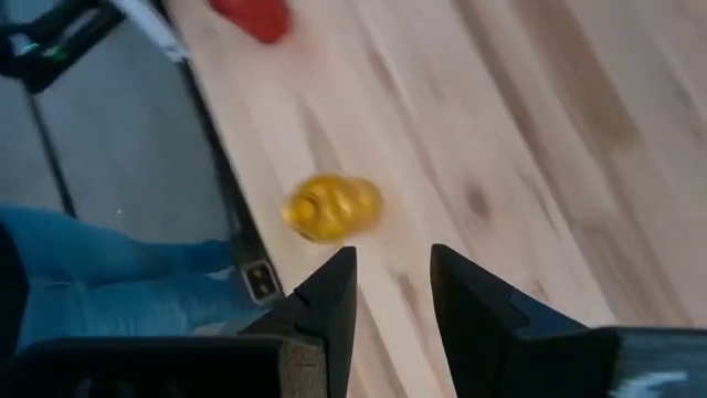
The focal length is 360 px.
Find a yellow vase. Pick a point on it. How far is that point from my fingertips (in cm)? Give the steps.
Where the fingertips would meet: at (395, 259), depth: about 10.9 cm
Yellow vase: at (333, 209), depth: about 30.3 cm
Forward = object depth - fingertip depth = 30.3 - 10.9 = 19.4 cm
Right of the fingertips: about -3.4 cm
Down from the fingertips: about -0.9 cm
Distance = sqrt(forward^2 + right^2 + down^2) = sqrt(19.4^2 + (-3.4)^2 + (-0.9)^2) = 19.7 cm
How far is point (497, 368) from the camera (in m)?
0.063
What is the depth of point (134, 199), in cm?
151.8
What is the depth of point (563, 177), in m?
0.338
